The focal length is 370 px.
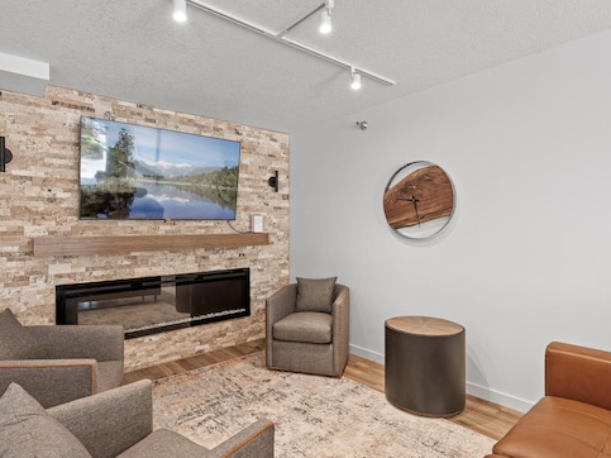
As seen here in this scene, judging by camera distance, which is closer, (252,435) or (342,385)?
(252,435)

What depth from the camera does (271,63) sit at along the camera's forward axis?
2.85 m

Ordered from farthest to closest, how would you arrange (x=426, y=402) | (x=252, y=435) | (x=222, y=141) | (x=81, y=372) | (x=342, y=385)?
(x=222, y=141)
(x=342, y=385)
(x=426, y=402)
(x=81, y=372)
(x=252, y=435)

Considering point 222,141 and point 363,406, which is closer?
point 363,406

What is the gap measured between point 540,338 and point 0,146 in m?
4.42

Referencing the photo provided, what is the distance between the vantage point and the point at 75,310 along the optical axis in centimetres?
333

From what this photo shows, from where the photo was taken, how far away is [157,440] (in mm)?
1636

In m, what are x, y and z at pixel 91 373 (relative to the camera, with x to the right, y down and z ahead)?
(-1.17, 0.79, 2.02)

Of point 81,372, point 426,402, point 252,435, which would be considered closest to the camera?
point 252,435

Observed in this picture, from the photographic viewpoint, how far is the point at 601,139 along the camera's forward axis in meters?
2.54

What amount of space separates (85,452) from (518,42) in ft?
10.7

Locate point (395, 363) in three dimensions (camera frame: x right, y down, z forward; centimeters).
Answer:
(70, 105, 295)

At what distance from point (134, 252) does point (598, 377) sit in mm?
3621

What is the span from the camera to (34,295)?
3.12 meters

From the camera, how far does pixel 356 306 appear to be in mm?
4148

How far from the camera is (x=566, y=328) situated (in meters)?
2.70

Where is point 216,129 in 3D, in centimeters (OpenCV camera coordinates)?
(-101, -113, 425)

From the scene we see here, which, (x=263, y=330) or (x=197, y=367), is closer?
(x=197, y=367)

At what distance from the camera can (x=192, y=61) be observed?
2779 mm

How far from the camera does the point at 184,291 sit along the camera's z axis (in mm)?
4005

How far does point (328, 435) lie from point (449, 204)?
6.89ft

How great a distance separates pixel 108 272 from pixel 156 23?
2.31 metres

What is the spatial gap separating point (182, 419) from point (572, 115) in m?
3.52
